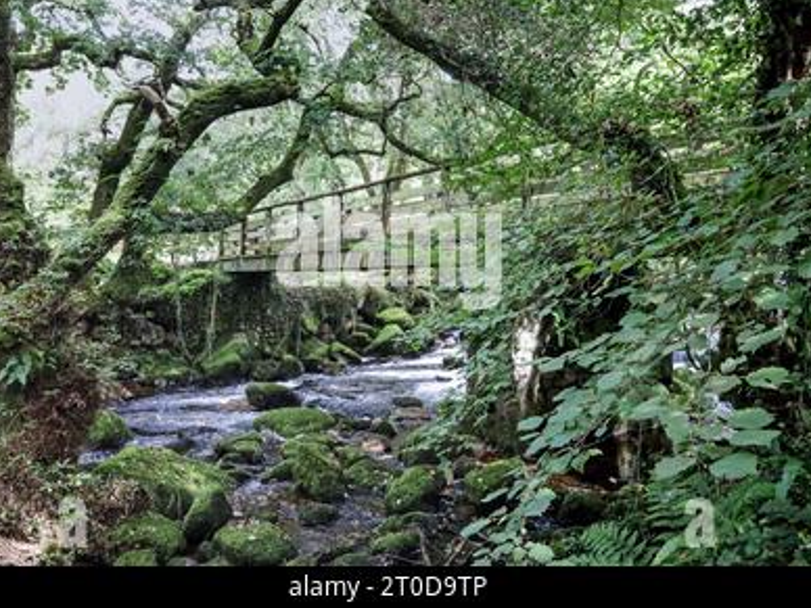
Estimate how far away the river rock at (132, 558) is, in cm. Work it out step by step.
Edges: (112, 563), (158, 563)
Physical size ~ 34.5 cm
Size in pixels = 158 - 112 = 46 px
Focal length ~ 630 px
Distance from the camera = focal length * physical size / size in pixels = 630 * 34.5 / 46 = 472.5 cm
